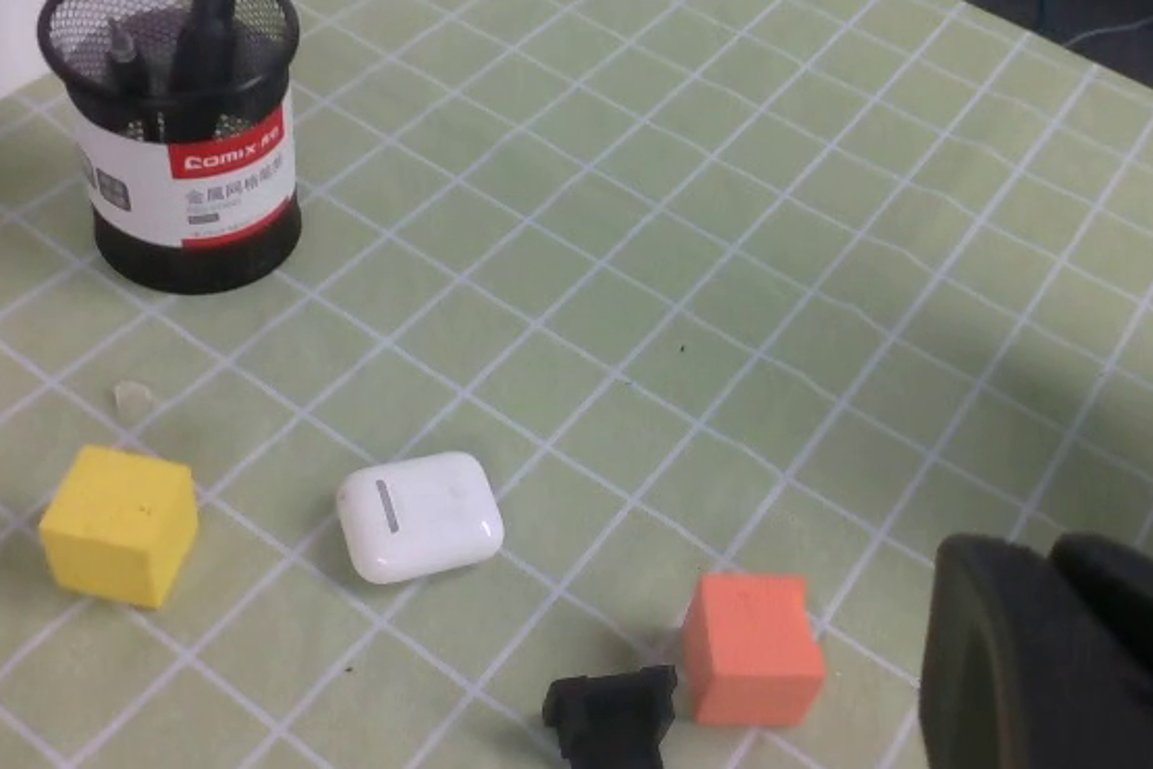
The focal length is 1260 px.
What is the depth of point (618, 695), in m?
0.401
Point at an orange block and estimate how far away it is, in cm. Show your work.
Location: (748, 649)
Opposite edges: (754, 574), (754, 726)
Apparent size = 726 - 574 = 152 px
Actual size: about 5.0 cm
Depth = focal length * actual size / apparent size = 1260 * 5.0 / 152 = 41.4 cm
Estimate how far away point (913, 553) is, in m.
0.479
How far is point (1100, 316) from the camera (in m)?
0.574
